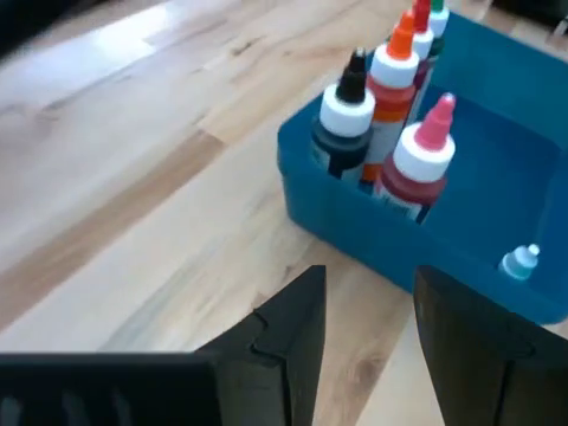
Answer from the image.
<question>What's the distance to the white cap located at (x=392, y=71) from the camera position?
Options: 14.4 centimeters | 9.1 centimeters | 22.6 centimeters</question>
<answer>22.6 centimeters</answer>
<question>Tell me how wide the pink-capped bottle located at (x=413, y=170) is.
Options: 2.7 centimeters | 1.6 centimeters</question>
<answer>2.7 centimeters</answer>
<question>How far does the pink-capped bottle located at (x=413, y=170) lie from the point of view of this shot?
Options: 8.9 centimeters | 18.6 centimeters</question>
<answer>18.6 centimeters</answer>
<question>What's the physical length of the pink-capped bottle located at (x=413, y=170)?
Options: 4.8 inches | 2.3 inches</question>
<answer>2.3 inches</answer>
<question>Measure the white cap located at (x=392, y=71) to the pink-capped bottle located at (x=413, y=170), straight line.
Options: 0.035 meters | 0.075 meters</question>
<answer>0.075 meters</answer>
